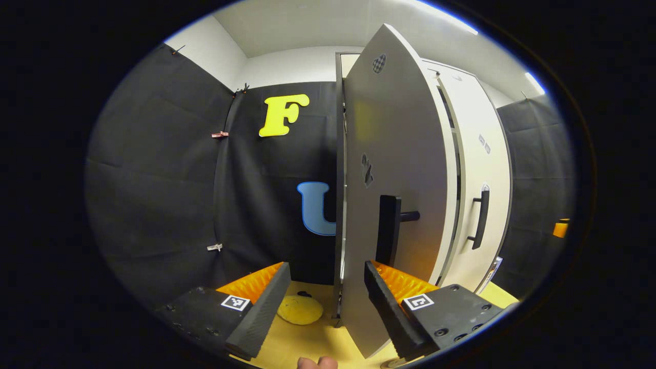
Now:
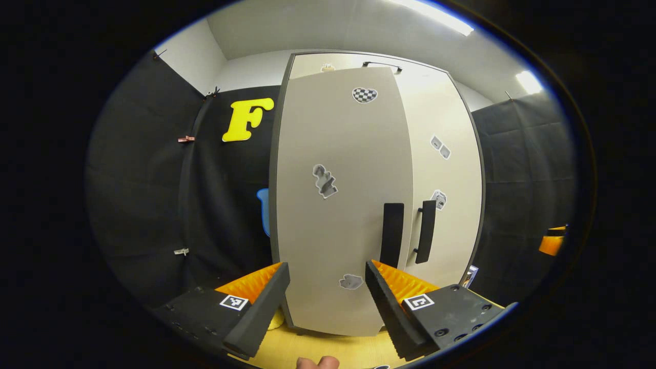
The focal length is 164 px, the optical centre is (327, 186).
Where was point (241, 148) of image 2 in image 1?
[280, 143]
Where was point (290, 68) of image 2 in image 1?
[340, 67]
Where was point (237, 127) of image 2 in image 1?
[274, 123]
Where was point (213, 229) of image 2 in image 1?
[251, 224]
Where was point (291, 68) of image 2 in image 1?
[341, 67]
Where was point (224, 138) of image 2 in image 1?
[261, 133]
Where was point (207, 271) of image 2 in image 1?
[240, 268]
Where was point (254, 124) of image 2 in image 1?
[291, 119]
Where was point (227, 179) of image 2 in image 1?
[266, 174]
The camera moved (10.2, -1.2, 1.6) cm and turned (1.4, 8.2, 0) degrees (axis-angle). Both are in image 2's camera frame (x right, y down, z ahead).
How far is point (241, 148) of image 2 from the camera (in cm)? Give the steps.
In image 1: (280, 143)
Lens distortion: too large to triangulate
Depth by eye ≈ 84.5 cm
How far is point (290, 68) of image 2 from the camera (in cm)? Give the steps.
In image 1: (340, 67)
Lens distortion: too large to triangulate
Depth by eye ≈ 38.6 cm
